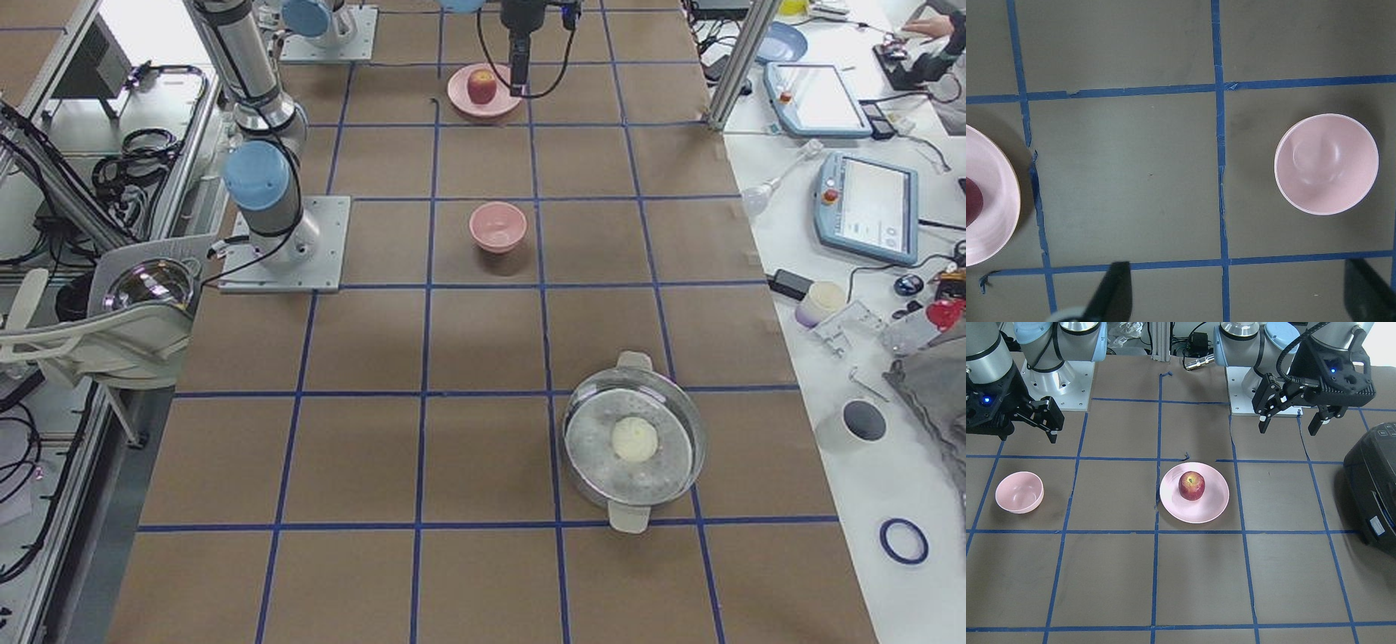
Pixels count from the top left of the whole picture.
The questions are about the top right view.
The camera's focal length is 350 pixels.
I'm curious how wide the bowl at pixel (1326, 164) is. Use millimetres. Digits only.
117

